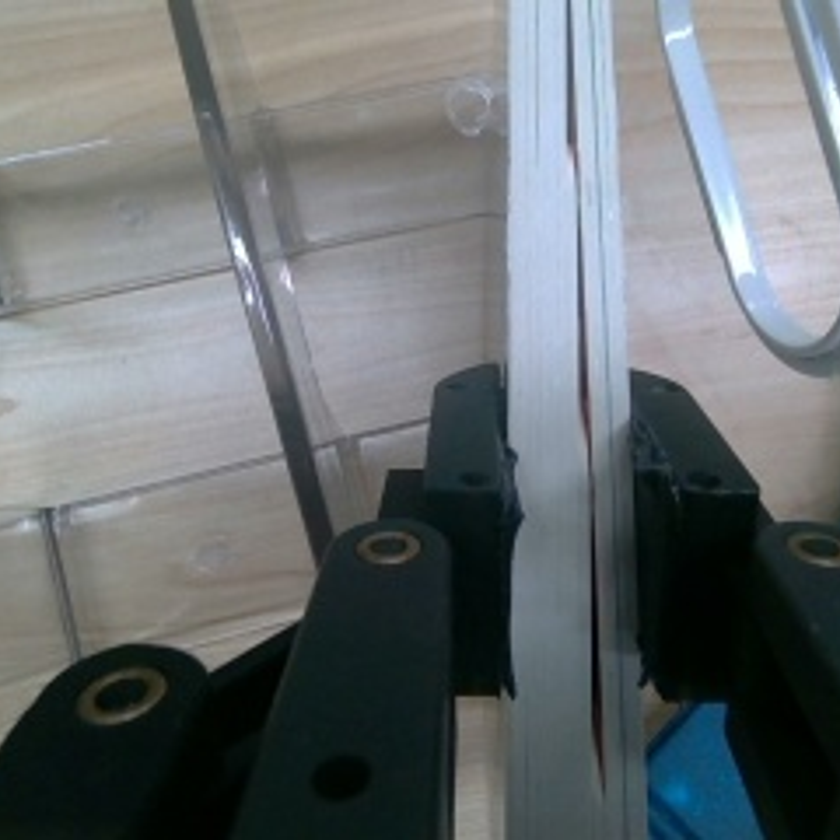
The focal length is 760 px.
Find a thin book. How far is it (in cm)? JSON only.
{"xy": [572, 351], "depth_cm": 9.6}
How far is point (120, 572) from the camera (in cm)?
20.7
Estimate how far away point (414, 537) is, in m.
0.077
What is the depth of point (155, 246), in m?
0.215
